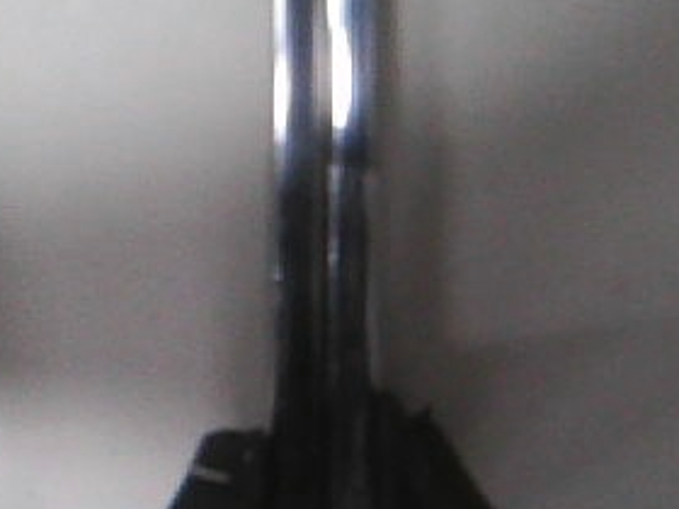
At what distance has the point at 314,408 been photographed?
0.121 metres

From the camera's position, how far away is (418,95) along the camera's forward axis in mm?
111

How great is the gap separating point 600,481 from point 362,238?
0.122 feet

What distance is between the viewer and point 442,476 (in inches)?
4.00

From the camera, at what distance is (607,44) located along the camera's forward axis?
0.109 meters

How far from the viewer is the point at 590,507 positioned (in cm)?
12.8

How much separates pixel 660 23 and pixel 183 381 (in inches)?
2.32

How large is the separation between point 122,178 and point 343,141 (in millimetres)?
22

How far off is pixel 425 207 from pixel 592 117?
18 mm

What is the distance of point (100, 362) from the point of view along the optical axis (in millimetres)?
124

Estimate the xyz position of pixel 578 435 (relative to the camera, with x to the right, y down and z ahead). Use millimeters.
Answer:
(24, 18, 125)

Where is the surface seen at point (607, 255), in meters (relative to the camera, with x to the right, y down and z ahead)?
(0.026, 0.000, 0.117)

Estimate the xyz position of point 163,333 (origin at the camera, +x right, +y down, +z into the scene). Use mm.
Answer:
(-18, 8, 122)

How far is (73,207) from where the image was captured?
117 mm

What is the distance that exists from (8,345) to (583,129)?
0.203ft

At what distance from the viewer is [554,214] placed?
11.5cm

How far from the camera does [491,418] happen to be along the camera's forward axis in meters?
0.124
